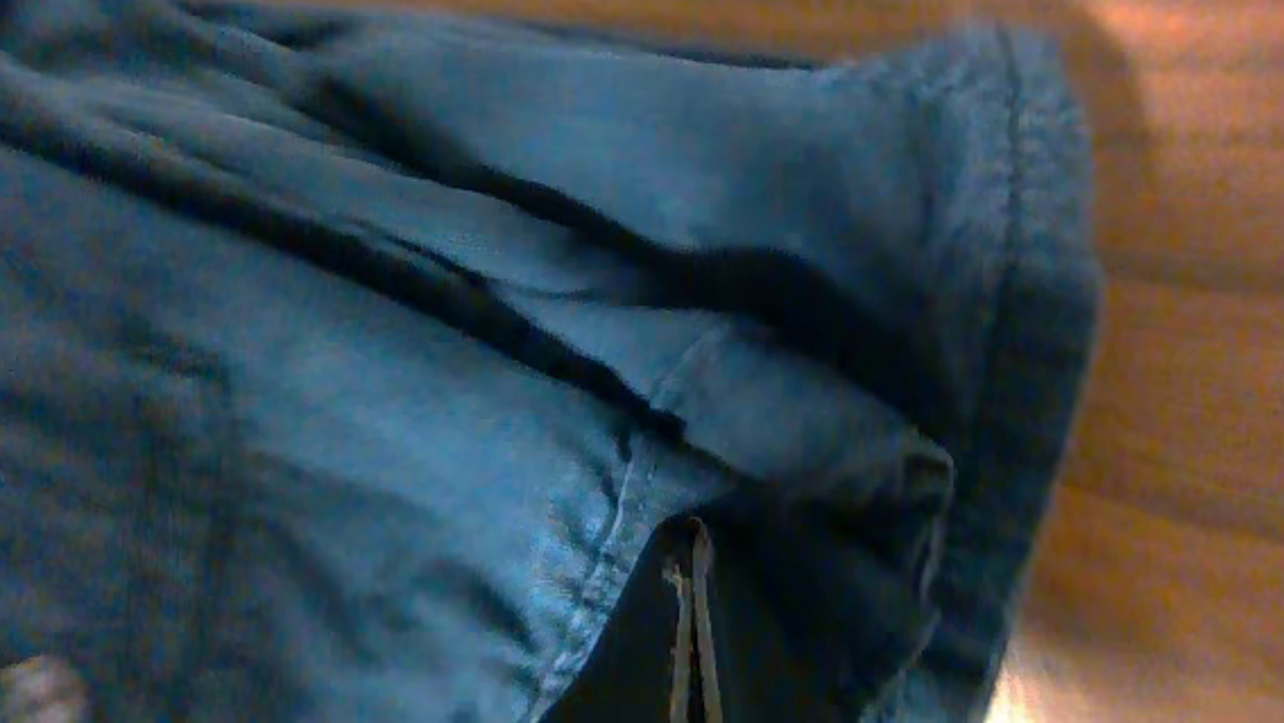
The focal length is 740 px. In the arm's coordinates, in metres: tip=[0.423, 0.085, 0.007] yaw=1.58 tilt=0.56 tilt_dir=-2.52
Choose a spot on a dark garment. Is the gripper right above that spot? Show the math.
Dark garment: at (458, 293)
Spot straight below the gripper: (722, 548)
Error right in the image ≈ -0.047 m
Error up in the image ≈ 0.038 m
Image right, in the arm's axes = (cos(yaw), sin(yaw)) = (cos(1.58), sin(1.58)) = (-0.009, 1.000)
Image up, in the arm's axes = (-sin(yaw), cos(yaw)) = (-1.000, -0.009)
Move = error right × image right + error up × image up = -0.047 × (-0.009, 1.000) + 0.038 × (-1.000, -0.009) = (-0.038, -0.047) m
Goal = tip + move = (0.423, 0.085) + (-0.038, -0.047) = (0.385, 0.038) m
Length of the move = √((-0.038)² + (-0.047)²) = 0.060 m
Lined up (within 0.02 m)? 0.060 ≥ 0.02, so no
